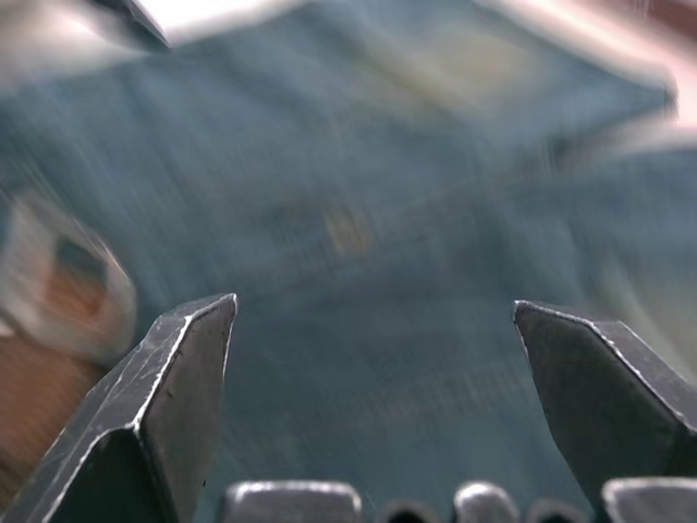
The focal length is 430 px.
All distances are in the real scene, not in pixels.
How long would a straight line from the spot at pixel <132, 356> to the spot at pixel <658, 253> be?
23.8 cm
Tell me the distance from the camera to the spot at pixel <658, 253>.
21.1 cm
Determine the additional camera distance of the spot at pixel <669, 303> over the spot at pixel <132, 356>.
12.7 cm
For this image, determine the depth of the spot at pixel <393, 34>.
29.7 cm
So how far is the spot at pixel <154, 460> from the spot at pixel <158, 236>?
15.4 cm
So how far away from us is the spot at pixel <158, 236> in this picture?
19.6 cm
